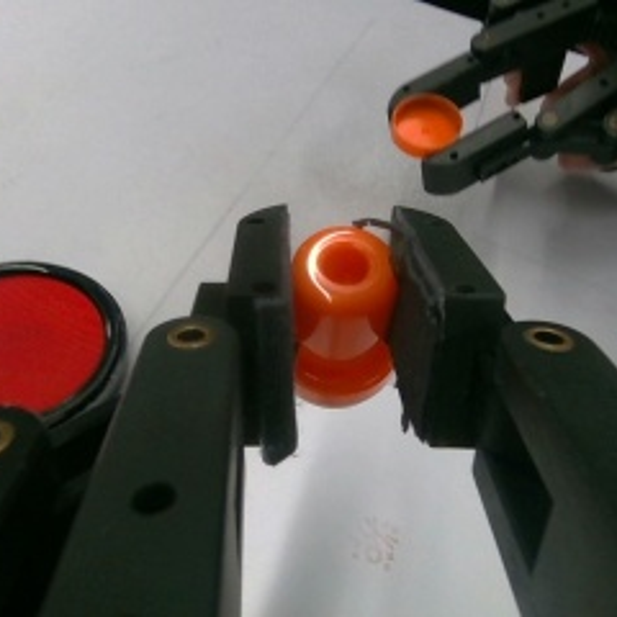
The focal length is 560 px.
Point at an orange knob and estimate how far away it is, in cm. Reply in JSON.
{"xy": [343, 276], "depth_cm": 9.9}
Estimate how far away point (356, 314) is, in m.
0.094
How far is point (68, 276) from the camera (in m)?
0.193
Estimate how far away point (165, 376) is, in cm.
6.4
